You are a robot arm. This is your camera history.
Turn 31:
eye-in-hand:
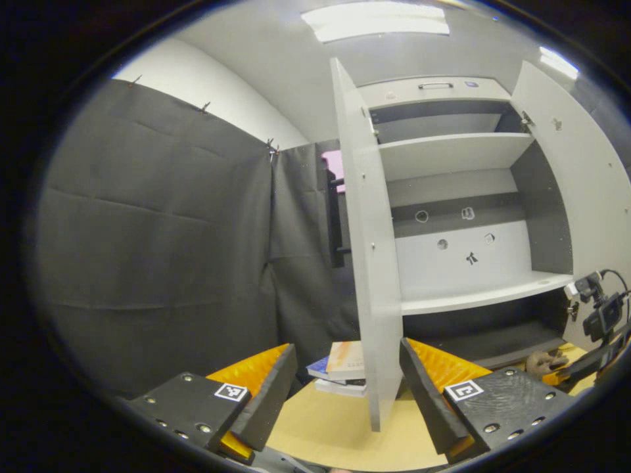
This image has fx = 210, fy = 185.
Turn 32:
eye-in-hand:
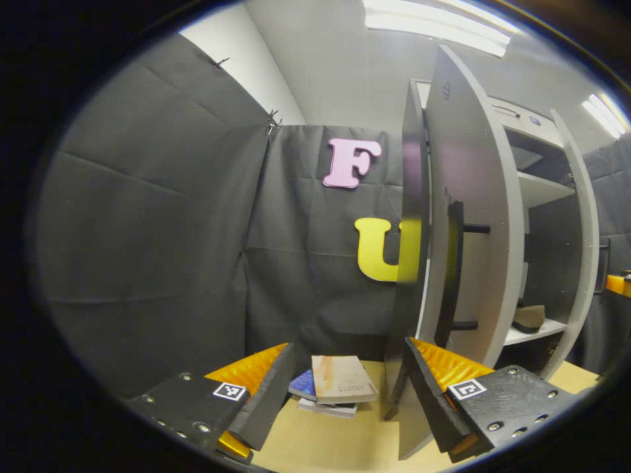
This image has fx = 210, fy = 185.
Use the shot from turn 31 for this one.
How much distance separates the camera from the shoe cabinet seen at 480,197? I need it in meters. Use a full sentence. As far as I can tell, the shoe cabinet seen at 480,197 is 0.562 m from the camera.
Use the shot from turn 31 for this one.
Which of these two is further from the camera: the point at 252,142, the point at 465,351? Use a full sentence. Of the point at 252,142 and the point at 465,351, the camera is farther from the point at 252,142.
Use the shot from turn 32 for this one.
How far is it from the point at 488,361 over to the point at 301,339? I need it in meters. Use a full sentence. The real-world distance between the point at 488,361 and the point at 301,339 is approximately 0.968 m.
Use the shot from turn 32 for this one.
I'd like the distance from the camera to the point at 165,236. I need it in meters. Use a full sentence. Relative to the camera, the point at 165,236 sits at a depth of 0.611 m.
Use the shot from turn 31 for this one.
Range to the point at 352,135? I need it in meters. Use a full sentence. The point at 352,135 appears at a camera distance of 0.255 m.
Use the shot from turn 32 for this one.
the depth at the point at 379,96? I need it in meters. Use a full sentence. The estimated depth of the point at 379,96 from the camera is 2.012 m.
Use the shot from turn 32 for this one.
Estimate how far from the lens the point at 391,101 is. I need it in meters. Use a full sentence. The point at 391,101 lies at roughly 2.049 m from the camera.
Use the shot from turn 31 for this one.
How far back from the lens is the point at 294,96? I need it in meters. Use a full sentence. As far as I can tell, the point at 294,96 is 2.215 m from the camera.
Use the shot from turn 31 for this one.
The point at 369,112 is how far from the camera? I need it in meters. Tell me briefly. The point at 369,112 sits 0.570 m from the camera.
